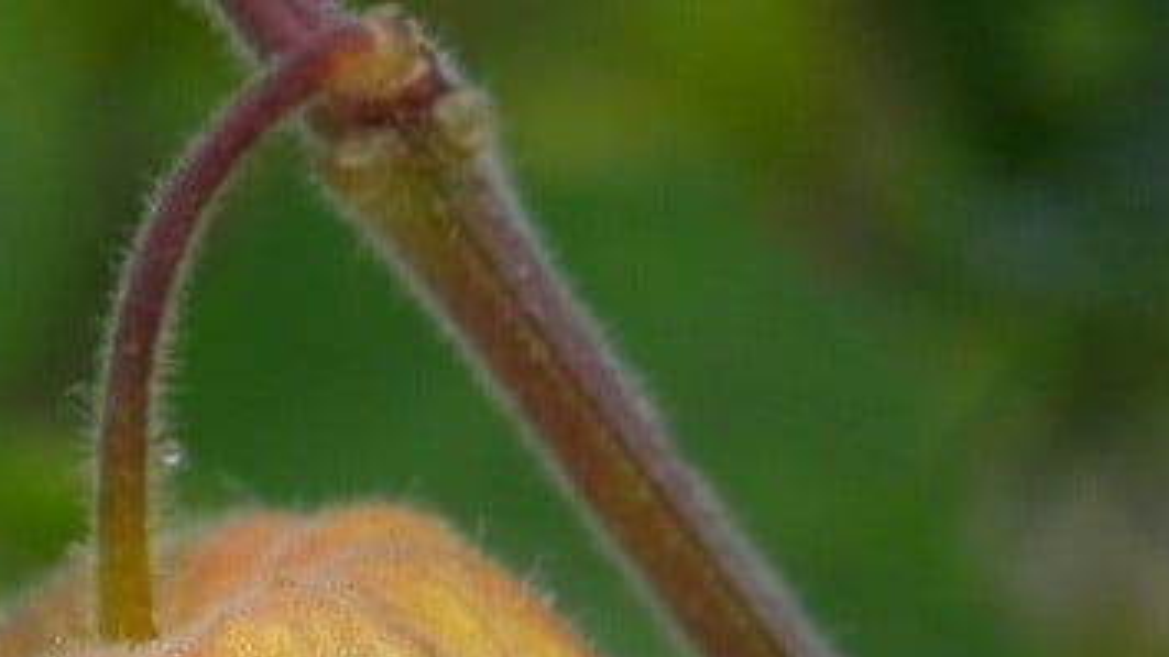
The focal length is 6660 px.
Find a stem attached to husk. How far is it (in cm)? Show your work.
Location: (156, 311)
Opposite edges: (97, 628), (328, 28)
Size in pixels = sqrt((328 - 97)^2 + (628 - 28)^2) = 643 px
True size ≈ 1.8 cm
Distance = focal length * true size / size in pixels = 6660 * 1.8 / 643 = 18.6 cm
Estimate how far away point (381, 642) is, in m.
0.19
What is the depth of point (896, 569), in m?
0.29
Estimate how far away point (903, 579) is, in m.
0.29
